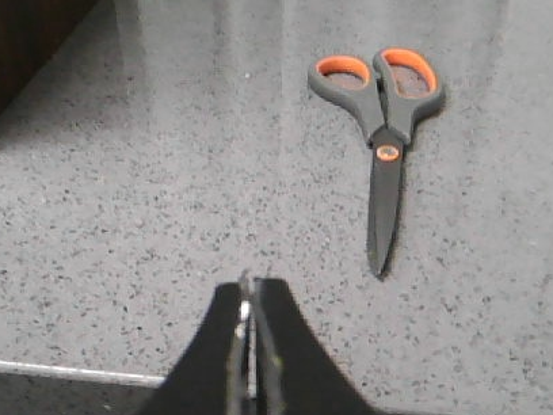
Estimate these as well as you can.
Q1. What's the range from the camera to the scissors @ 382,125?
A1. around 0.358m

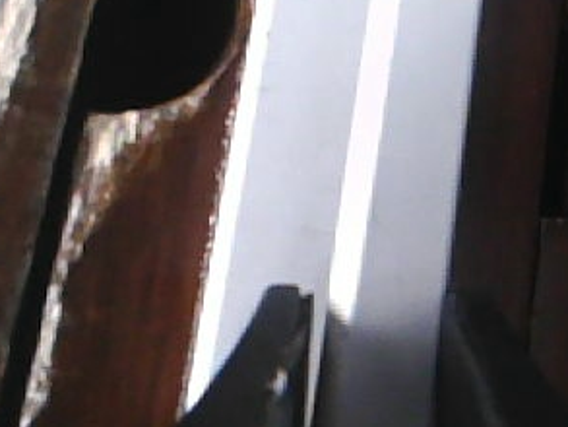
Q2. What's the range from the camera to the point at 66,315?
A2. around 0.141m

